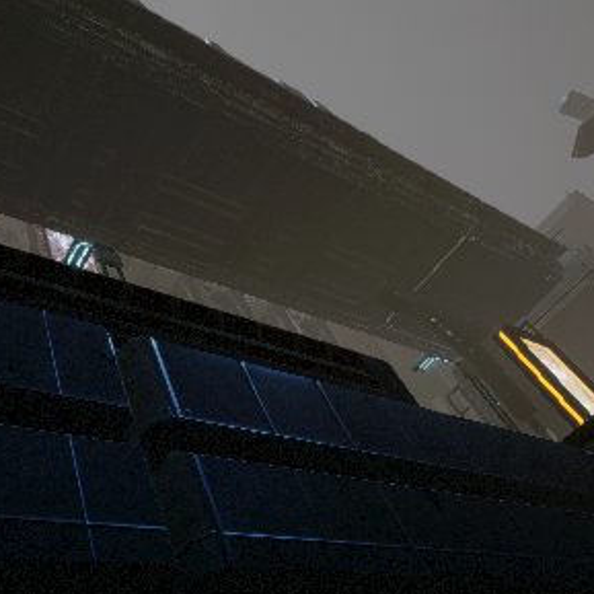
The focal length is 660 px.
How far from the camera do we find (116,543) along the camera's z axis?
8.84 feet

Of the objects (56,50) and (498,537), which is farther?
(56,50)

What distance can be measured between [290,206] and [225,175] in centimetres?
239

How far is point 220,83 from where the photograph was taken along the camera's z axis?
632 inches

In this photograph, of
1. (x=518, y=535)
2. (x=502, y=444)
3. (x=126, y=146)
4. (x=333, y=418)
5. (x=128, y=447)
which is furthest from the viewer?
(x=126, y=146)

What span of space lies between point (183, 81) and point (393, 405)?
469 inches

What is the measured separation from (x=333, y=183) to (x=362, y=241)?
2602 millimetres

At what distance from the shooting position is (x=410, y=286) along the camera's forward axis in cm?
2326

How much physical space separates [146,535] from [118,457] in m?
0.44

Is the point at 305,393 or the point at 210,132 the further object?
the point at 210,132

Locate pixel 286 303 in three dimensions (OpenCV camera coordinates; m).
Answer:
(-0.44, 0.23, 22.50)

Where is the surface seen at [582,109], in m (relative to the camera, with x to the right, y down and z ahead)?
(20.44, -13.63, 54.78)

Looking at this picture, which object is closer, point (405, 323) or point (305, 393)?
point (305, 393)

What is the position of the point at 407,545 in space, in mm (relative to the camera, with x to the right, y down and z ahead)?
(658, 1529, 4140)

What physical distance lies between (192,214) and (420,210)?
291 inches

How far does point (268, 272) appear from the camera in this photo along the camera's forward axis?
20.1m

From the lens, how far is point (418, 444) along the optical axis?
17.5 feet

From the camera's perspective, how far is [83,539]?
8.52 ft

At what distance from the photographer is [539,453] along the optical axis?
6.88m

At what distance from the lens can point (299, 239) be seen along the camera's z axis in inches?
780

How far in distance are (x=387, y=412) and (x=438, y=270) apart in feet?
60.1

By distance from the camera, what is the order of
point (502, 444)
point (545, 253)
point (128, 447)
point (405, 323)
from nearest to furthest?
1. point (128, 447)
2. point (502, 444)
3. point (405, 323)
4. point (545, 253)

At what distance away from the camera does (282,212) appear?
744 inches
